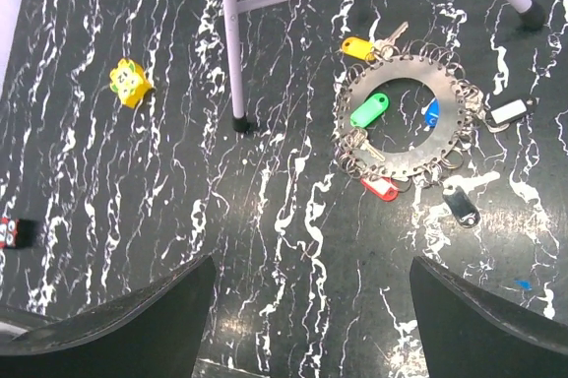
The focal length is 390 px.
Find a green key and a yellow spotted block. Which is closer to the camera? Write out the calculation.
Green key: pixel (377, 103), depth ≈ 43.3 cm
Yellow spotted block: pixel (130, 84), depth ≈ 58.4 cm
Comparison: 43.3 < 58.4
Closer to the camera: green key
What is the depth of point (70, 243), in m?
0.61
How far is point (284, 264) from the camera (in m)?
0.46
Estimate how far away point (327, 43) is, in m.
0.48
